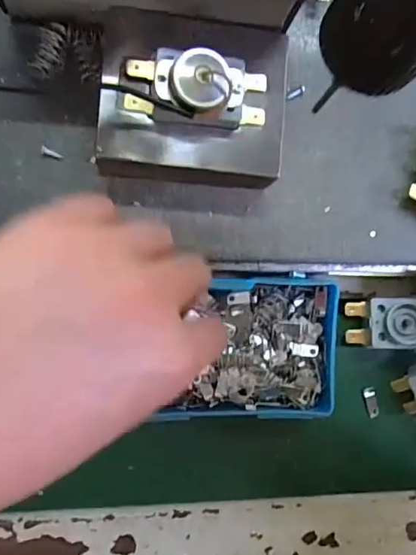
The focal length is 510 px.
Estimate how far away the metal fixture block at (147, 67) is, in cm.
23.2
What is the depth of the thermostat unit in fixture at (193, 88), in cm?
21.2
